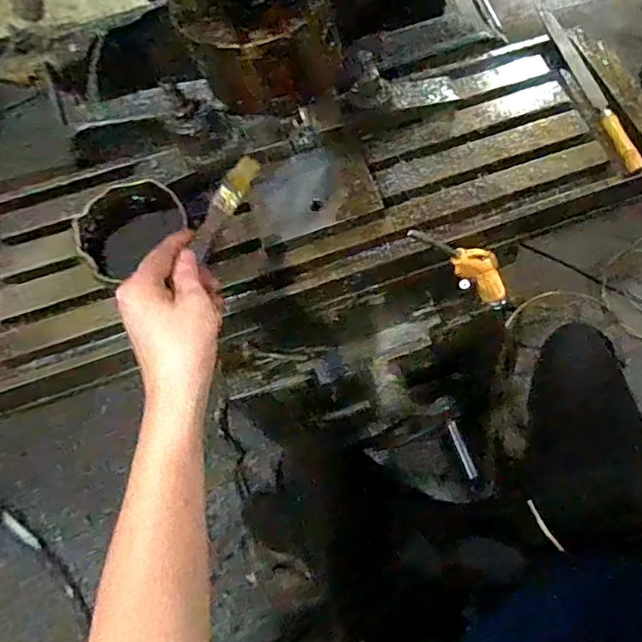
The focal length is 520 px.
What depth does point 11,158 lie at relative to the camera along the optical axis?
4.971 feet

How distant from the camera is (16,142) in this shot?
1.51m

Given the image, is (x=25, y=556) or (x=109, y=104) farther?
(x=25, y=556)

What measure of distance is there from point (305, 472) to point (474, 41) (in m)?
0.59

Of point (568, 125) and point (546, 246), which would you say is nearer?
point (568, 125)

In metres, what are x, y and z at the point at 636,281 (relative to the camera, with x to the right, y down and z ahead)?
(0.889, -0.111, 1.314)

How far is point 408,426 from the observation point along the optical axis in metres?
0.67

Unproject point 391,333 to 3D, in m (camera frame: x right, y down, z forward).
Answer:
(0.097, 0.015, 0.680)

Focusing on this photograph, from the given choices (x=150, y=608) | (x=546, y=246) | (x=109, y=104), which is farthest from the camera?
(x=546, y=246)

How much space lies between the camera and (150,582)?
34.8 cm

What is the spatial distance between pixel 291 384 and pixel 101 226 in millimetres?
295

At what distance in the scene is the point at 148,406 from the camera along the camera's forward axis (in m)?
0.39

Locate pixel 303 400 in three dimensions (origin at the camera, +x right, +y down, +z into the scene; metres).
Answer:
(-0.015, 0.102, 0.722)

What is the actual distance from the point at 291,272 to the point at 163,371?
0.670 ft

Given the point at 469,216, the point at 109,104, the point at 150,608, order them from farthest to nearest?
the point at 109,104
the point at 469,216
the point at 150,608

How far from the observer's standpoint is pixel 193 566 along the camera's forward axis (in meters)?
0.37

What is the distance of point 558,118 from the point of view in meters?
0.55

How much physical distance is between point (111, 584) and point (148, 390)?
115mm

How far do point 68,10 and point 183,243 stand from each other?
4.859 feet

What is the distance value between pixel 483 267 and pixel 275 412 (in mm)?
357

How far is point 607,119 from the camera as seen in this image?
1.701ft

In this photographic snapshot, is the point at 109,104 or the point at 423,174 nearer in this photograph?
the point at 423,174

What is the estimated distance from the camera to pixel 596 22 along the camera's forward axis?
182.5cm
